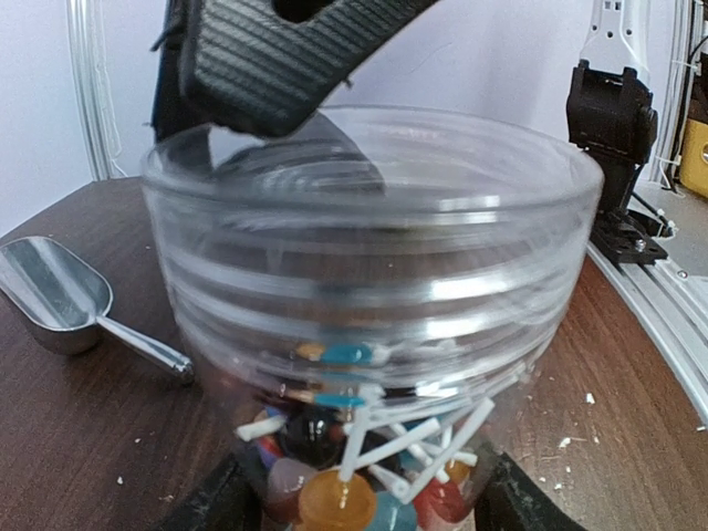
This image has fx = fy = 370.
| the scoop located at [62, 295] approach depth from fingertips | 0.098 metres |
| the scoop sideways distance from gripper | left by 0.194 metres |
